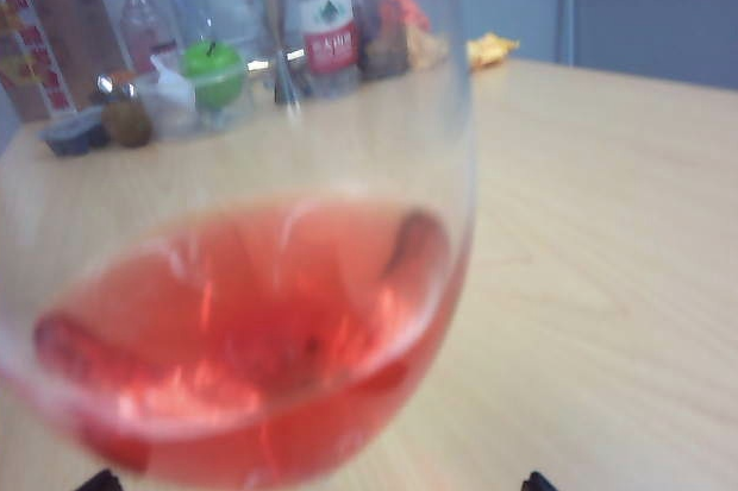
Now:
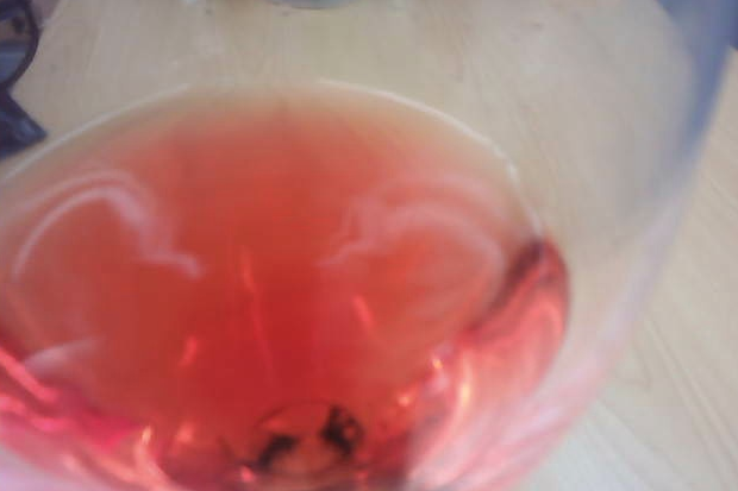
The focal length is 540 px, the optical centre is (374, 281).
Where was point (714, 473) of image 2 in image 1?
[721, 364]
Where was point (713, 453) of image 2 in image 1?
[711, 348]
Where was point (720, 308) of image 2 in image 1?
[658, 238]
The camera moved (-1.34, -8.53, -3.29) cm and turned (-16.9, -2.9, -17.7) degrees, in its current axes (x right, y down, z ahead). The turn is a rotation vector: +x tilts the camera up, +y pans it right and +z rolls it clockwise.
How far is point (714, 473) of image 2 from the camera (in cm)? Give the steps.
In image 1: (721, 364)
Lens distortion: small
Corrected for the turn = (721, 364) rotated by (16.9, 2.9, 17.7) degrees = (731, 313)
Shift in y = 313 − 473 = -160 px
Pixels from centre = 313 − 281 = 32 px
Depth = (focal length × move down − pixels from centre × move ahead) ÷ shift = (540 × (-8.53) − 32 × (-3.29)) ÷ (-160) = (-4606.2 − (-105.28)) ÷ (-160) = -4500.92 ÷ (-160) = 28.1 cm
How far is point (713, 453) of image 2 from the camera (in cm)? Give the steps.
In image 1: (711, 348)
Lens distortion: small
Corrected for the turn = (711, 348) rotated by (16.9, 2.9, 17.7) degrees = (730, 295)
Shift in y = 295 − 453 = -158 px
Pixels from centre = 295 − 281 = 14 px
Depth = (focal length × move down − pixels from centre × move ahead) ÷ shift = (540 × (-8.53) − 14 × (-3.29)) ÷ (-158) = (-4606.2 − (-46.06)) ÷ (-158) = -4560.14 ÷ (-158) = 28.9 cm
